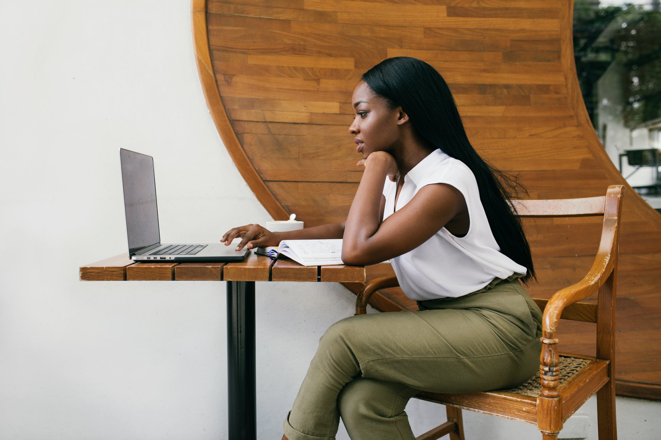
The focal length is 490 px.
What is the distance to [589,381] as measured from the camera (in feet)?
3.77

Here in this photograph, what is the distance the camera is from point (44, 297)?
1.78 m

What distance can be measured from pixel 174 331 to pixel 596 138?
182 cm

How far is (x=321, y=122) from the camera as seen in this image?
72.4 inches

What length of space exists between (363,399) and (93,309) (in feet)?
4.05

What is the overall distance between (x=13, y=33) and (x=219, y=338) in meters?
1.32

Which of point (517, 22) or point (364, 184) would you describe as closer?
point (364, 184)

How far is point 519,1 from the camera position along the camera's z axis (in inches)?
76.7

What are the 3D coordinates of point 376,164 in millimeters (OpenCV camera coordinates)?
(111, -135, 1186)

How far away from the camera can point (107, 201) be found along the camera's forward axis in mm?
1771

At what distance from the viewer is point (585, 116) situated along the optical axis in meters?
1.97

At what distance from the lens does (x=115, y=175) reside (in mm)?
1771

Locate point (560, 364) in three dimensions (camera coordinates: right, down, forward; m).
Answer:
(0.60, 0.37, 1.26)

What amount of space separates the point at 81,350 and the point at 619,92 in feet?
7.91

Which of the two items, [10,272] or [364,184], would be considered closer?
[364,184]

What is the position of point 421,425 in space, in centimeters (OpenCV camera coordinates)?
(35, 80, 189)

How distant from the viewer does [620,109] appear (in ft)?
6.89

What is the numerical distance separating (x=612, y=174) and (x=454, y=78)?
75 cm

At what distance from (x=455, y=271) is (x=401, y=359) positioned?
272mm

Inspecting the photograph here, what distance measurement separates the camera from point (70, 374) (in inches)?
70.6
